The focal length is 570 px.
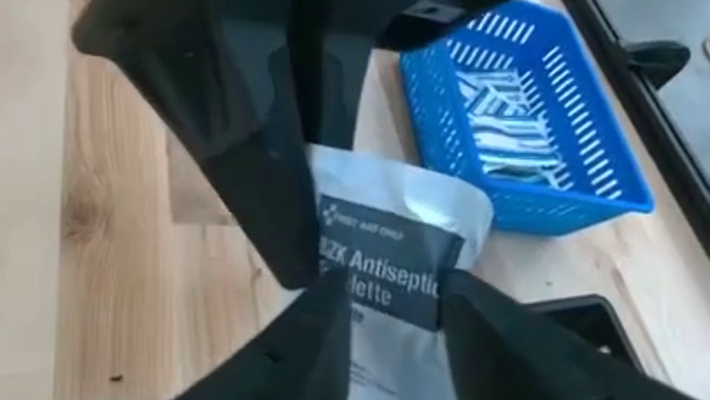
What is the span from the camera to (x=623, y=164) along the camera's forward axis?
12.17 inches

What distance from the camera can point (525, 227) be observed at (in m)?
0.317

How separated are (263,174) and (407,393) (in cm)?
5.3

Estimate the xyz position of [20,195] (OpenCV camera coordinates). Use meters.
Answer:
(-0.133, -0.002, 0.221)

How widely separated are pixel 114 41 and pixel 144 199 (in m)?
0.124

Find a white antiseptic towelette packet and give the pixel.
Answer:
[386,288]

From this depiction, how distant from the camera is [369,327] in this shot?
0.117 metres

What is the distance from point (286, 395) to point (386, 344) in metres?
0.056

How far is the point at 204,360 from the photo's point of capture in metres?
0.219

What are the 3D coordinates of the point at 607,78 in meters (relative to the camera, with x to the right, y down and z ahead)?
(0.207, -0.100, 0.469)

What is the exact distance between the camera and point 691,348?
13.32 inches

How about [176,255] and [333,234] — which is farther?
[176,255]

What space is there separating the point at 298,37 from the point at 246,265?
0.133 meters

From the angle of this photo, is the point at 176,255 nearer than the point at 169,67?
No

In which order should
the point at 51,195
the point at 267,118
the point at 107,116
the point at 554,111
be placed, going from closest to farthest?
the point at 267,118
the point at 51,195
the point at 107,116
the point at 554,111

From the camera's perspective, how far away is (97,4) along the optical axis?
12.2 centimetres

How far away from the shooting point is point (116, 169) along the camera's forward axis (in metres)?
0.244

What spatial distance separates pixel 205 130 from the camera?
0.411 ft
